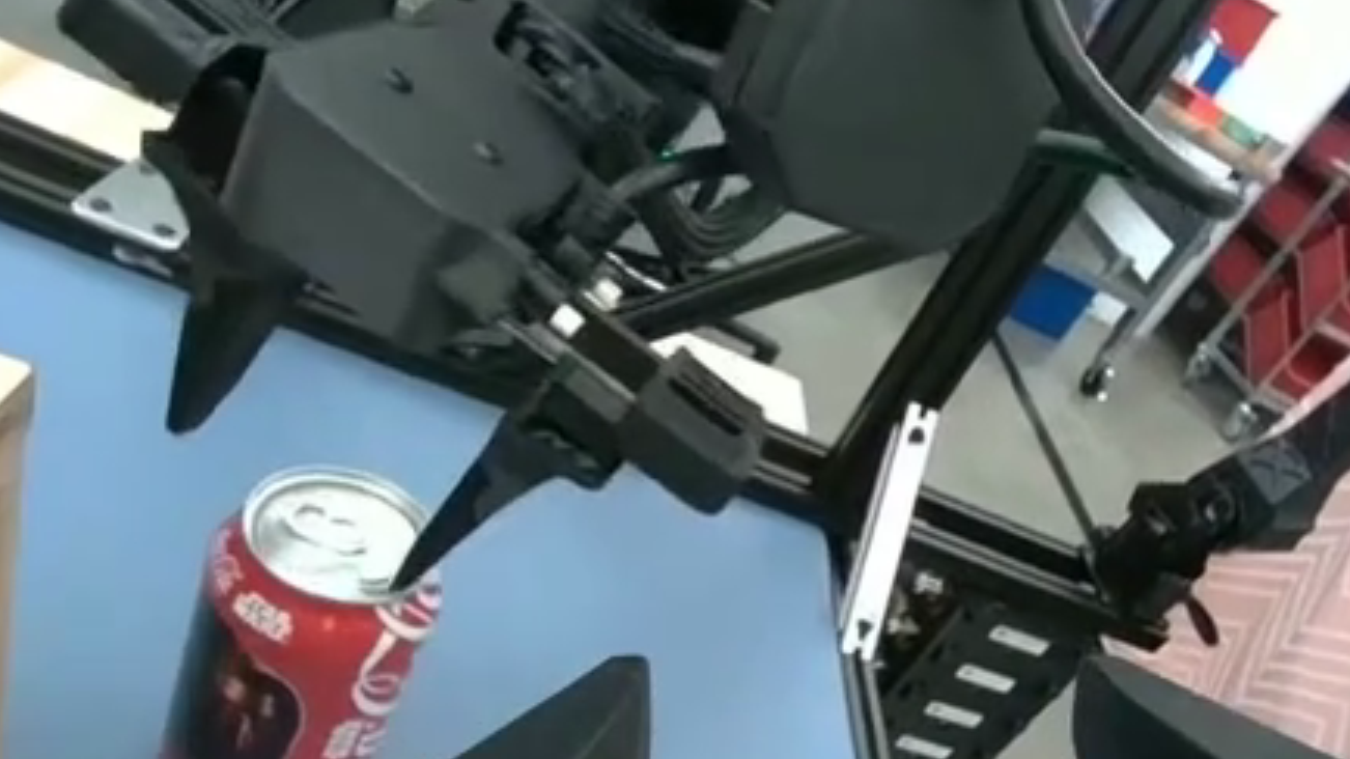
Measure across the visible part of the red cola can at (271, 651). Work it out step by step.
Real span ≈ 6.1 cm
Opposite edges: (191, 631), (402, 685)
Apparent span = √((402 - 191)² + (685 - 631)²) = 218 px
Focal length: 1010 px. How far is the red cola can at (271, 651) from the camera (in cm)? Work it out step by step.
Distance = focal length × real span / apparent span = 1010 × 6.1 / 218 = 28.3 cm
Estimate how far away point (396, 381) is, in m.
0.566
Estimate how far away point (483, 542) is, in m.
0.501
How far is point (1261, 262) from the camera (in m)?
5.361
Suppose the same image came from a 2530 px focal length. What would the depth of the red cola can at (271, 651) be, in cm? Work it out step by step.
Distance = focal length × real span / apparent span = 2530 × 6.1 / 218 = 70.8 cm
